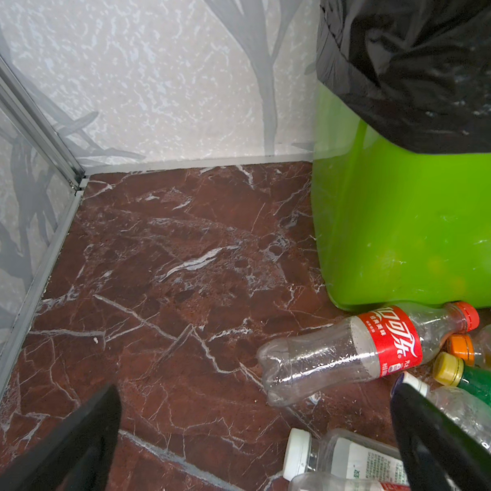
- In the tool frame, what's the up/down move from the current aim to the lime-green bin @ (460, 221) in inches?
- 0.6 in up
- Along the gripper's forward direction, how far do the fingertips have left to the lime-green bin @ (460, 221) in inches?
- approximately 4.4 in
- How far do I shift left or right to line up with the lime-green bin @ (460, 221) in inches?
- 5.6 in right
